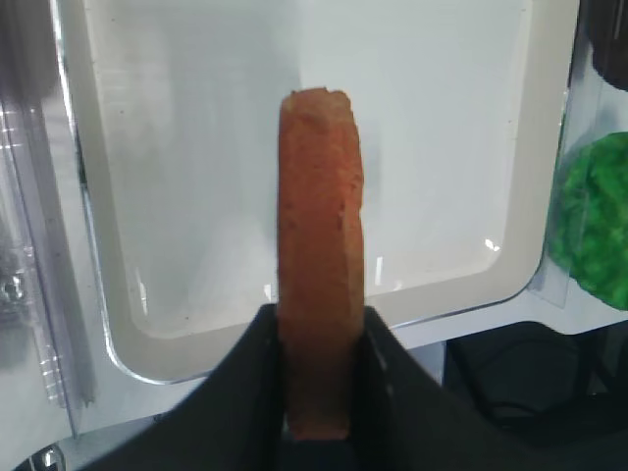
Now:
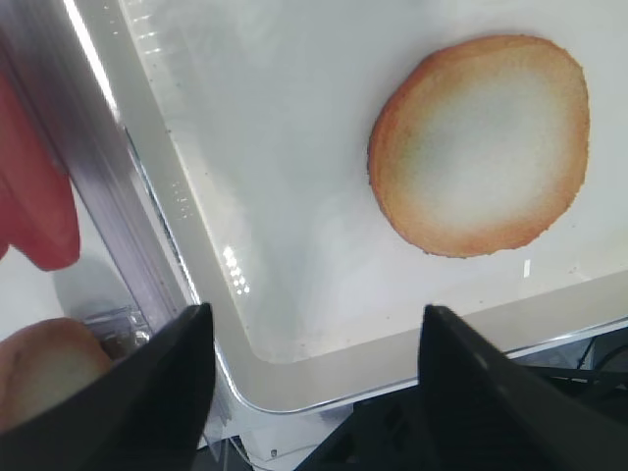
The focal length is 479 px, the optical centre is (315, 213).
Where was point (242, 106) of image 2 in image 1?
[169, 54]
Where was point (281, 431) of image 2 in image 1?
out of view
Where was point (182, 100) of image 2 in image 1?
[112, 35]
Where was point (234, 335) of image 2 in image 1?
[118, 293]
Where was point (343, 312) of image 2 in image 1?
[234, 285]
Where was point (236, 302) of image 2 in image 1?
[127, 259]
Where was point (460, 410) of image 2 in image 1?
on the gripper
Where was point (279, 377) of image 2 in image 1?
[159, 350]
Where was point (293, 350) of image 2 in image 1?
[177, 324]
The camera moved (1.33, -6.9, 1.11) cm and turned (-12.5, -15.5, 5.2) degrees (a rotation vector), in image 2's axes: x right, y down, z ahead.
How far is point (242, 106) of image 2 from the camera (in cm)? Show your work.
Same point in image 1: (169, 54)
Lens distortion: small
With the camera's turn undone = (169, 54) rotated by (12.5, 15.5, -5.2) degrees = (277, -52)
Disparity in y = -52 − 106 = -158 px
Pixels from centre = -52 − 213 = -265 px
Depth = (focal length × move down − pixels from centre × move ahead) ÷ disparity = (479 × (-6.9) − (-265) × 1.11) ÷ (-158) = (-3305.1 − (-294.15)) ÷ (-158) = -3010.95 ÷ (-158) = 19.1 cm
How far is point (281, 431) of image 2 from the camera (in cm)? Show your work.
Same point in image 1: out of view, so can't triangulate
Estimated depth ≈ 59.9 cm
